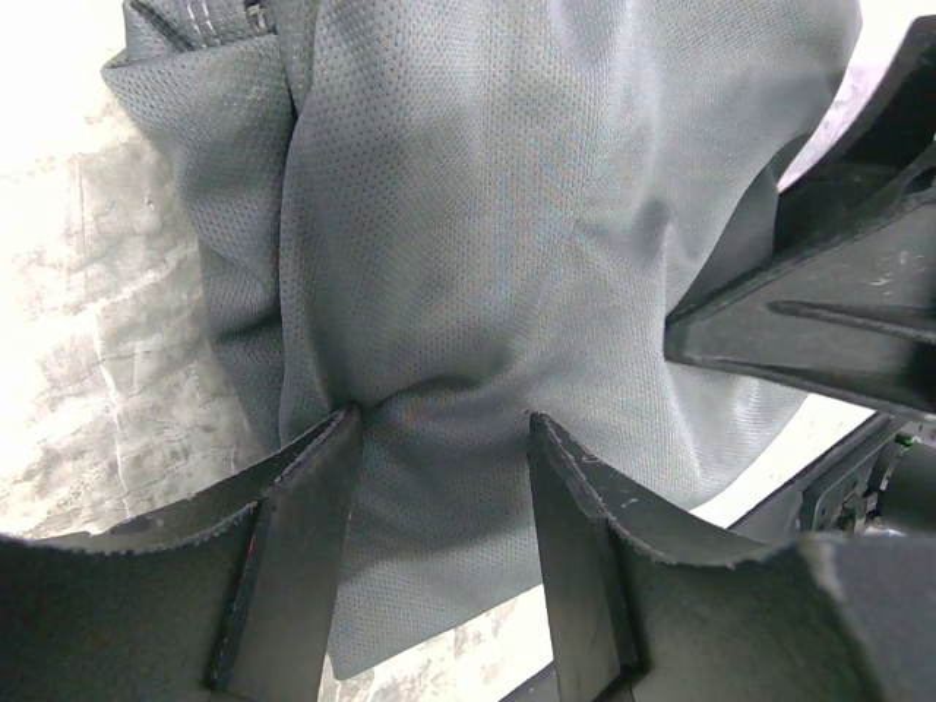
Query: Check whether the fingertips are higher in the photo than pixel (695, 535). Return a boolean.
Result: True.
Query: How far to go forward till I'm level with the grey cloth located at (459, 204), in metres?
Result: Roughly 0.027 m.
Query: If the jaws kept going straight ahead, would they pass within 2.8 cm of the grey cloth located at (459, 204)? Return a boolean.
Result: False
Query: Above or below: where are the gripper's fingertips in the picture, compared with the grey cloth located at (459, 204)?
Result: Below.
